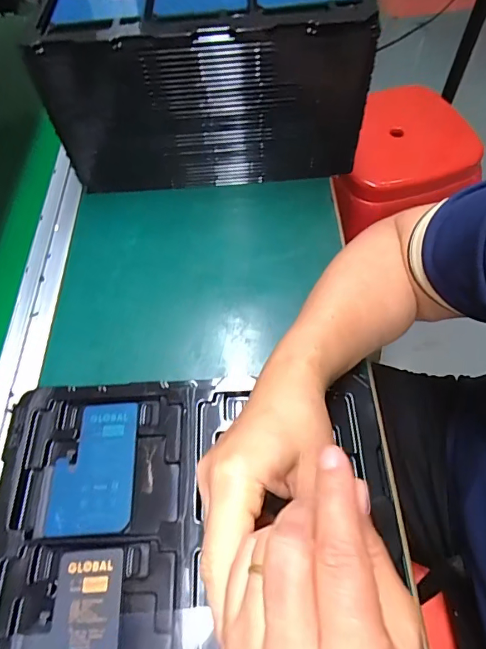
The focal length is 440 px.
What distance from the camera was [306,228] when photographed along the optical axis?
0.49 m

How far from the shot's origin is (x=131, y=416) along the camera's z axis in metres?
0.35

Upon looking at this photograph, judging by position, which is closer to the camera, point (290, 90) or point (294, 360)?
point (294, 360)

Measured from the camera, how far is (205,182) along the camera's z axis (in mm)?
509

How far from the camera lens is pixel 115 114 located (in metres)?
0.43

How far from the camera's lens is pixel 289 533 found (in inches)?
6.78

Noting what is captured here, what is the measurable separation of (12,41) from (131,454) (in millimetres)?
832

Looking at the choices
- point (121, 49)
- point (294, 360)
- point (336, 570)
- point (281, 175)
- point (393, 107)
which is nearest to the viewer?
point (336, 570)

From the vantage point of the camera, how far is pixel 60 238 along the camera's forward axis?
49.1 cm

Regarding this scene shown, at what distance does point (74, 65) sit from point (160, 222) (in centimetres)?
17.1

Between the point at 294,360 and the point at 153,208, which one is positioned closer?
the point at 294,360

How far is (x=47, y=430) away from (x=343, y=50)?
0.41 metres

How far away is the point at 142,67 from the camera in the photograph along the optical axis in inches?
15.16

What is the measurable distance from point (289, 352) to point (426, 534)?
331 mm

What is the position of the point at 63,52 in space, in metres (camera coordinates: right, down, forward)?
(-0.158, -0.240, 0.371)

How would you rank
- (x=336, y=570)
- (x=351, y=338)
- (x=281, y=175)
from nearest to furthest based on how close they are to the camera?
(x=336, y=570)
(x=351, y=338)
(x=281, y=175)

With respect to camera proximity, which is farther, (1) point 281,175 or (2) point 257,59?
(1) point 281,175

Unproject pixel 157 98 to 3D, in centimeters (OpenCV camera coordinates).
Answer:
(-8.3, -21.9, 41.2)

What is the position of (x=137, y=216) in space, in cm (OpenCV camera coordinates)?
(-12.0, -12.4, 49.5)

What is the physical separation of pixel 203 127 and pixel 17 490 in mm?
363

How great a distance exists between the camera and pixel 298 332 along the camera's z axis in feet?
0.99

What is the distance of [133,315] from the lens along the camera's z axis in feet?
1.44

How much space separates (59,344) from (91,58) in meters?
0.26
